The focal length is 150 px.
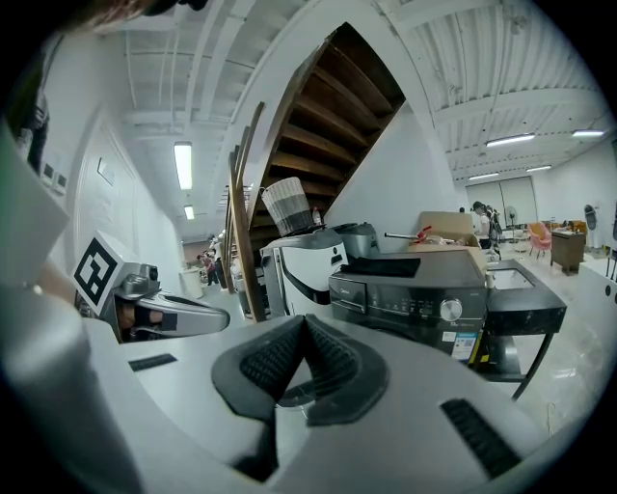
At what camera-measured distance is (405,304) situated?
40.8 cm

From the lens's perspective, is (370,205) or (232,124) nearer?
(232,124)

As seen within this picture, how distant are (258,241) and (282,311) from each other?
1308 mm

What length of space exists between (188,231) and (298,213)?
5.580m

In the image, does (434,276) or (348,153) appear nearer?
(434,276)

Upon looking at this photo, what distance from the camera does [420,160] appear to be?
1338 mm

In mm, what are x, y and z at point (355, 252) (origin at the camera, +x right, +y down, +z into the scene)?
(484, 77, 1524)

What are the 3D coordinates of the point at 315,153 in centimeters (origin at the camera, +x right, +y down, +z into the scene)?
(6.1, -100.8, 145.6)

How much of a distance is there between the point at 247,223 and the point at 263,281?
0.871m

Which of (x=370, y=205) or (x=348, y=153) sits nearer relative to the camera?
(x=348, y=153)

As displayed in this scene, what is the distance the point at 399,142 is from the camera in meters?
1.418

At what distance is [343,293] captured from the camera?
0.609 meters

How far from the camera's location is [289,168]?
4.567ft

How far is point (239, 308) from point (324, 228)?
2.367 metres

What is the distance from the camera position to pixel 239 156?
1472 millimetres

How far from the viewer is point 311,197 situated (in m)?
2.069

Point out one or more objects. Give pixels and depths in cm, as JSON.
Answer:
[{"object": "washing machine", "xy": [415, 288], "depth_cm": 38.5}]

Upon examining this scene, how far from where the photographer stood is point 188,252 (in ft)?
15.704
